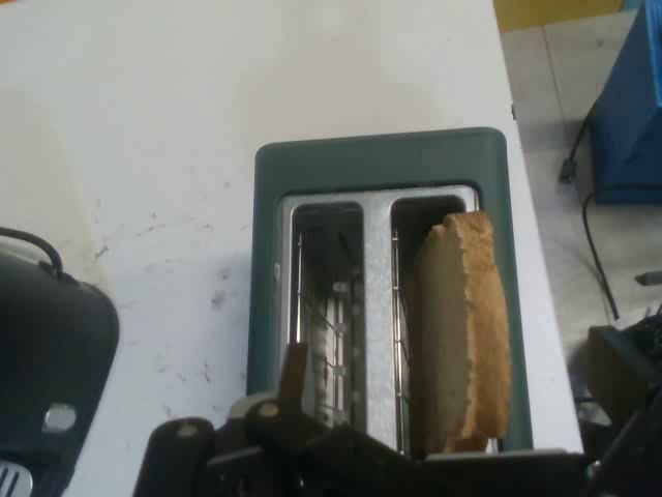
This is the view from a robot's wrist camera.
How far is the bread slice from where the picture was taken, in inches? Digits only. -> 9.3
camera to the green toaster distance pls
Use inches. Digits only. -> 13.0
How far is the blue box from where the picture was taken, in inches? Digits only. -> 33.2
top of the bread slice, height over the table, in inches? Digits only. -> 8.2
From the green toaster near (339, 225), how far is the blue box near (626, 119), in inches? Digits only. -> 26.1
